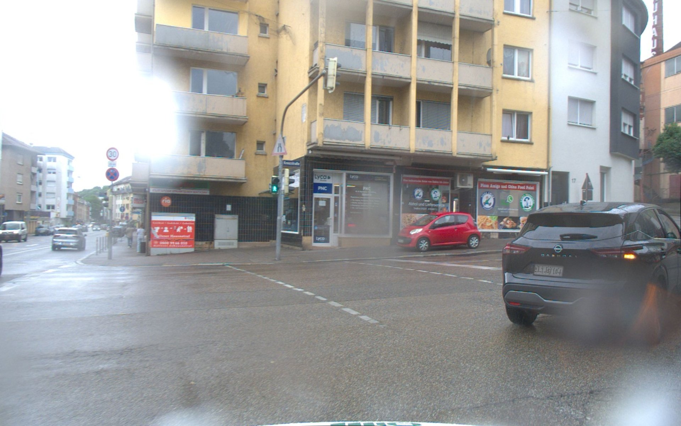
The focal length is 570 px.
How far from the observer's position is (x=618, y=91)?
31.0 metres

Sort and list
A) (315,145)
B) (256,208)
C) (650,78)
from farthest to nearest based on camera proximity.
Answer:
(650,78) > (256,208) > (315,145)

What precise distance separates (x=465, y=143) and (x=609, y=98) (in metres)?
11.1

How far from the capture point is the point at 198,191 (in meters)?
28.5

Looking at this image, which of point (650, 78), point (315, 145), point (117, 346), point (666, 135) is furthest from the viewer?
point (650, 78)

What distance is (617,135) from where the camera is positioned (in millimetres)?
31007

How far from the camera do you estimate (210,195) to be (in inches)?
1128

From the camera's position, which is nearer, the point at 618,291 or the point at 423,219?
the point at 618,291

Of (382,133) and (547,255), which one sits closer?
(547,255)

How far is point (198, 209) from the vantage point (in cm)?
2842

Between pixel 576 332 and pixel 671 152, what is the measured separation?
5374 centimetres

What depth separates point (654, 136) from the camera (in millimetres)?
66085

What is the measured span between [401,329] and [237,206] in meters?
22.6

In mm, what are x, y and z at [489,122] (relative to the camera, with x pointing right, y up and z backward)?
(6784, 3941, -27120)

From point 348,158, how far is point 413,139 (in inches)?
112

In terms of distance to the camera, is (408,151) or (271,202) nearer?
(408,151)

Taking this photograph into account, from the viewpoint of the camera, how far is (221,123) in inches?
1130

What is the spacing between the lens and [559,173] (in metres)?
29.4

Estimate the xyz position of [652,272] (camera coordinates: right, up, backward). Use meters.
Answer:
(3.41, -0.67, -6.37)

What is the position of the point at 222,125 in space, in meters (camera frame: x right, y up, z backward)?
(-6.22, 4.03, -28.92)

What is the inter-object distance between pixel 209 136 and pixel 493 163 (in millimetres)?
14104

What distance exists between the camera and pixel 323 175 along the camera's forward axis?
81.9 feet

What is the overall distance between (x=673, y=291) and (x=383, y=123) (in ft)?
64.0
